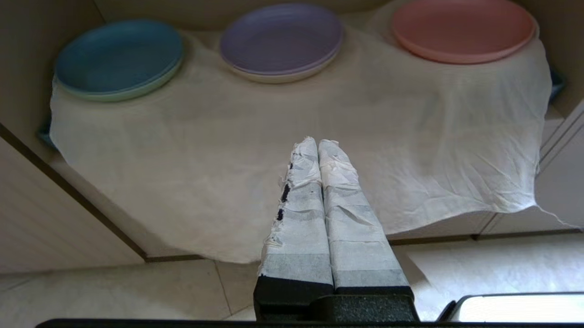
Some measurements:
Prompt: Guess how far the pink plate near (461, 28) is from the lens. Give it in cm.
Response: around 48.7 cm

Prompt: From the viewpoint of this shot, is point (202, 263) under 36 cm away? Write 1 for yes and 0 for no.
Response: 0

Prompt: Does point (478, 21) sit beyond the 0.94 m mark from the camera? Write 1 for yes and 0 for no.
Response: 0

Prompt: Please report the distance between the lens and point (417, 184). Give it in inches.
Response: around 17.3 in

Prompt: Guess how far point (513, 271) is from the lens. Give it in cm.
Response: around 69.4 cm

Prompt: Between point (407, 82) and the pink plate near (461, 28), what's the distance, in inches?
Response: around 6.3 in

